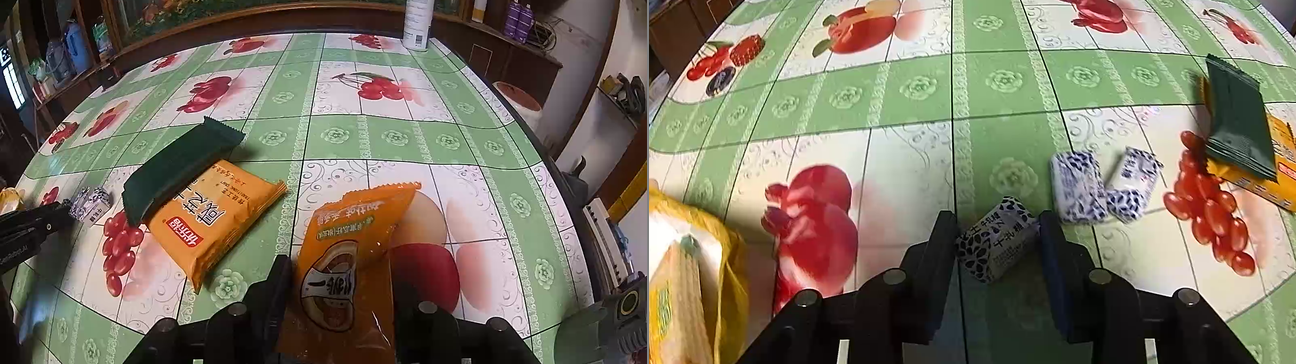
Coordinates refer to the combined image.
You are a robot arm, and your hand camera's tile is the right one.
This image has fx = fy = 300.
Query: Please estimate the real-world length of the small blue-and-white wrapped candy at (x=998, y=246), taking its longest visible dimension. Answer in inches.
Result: I'd guess 1.4 in.
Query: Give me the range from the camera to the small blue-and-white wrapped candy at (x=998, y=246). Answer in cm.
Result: It's about 10.9 cm away.
